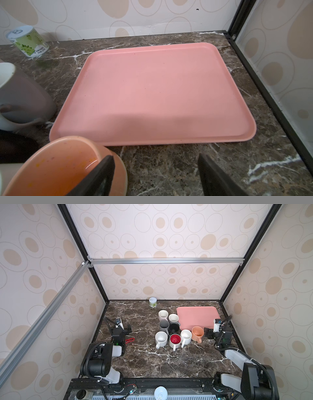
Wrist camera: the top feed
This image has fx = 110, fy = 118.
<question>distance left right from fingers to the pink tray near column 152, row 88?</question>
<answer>6mm to the left.</answer>
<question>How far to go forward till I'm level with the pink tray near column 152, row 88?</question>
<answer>Around 182mm.</answer>
